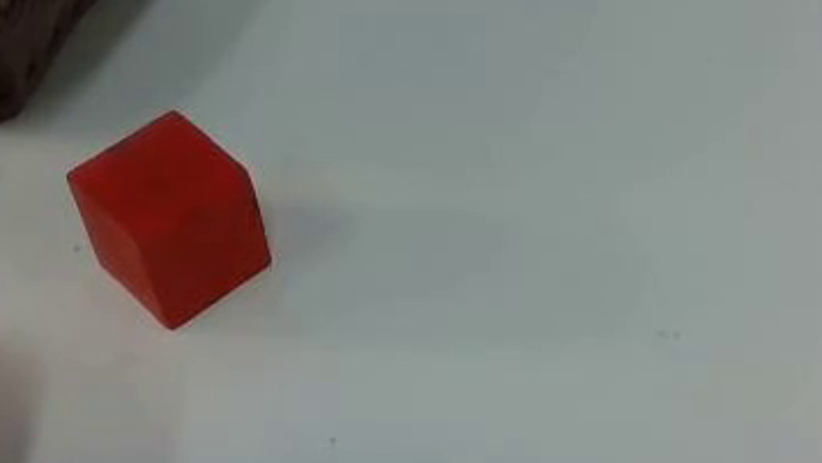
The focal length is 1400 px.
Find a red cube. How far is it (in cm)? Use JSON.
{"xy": [171, 217], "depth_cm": 48.3}
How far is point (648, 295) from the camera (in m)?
0.503
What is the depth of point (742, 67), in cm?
57.8
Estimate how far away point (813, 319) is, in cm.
49.0
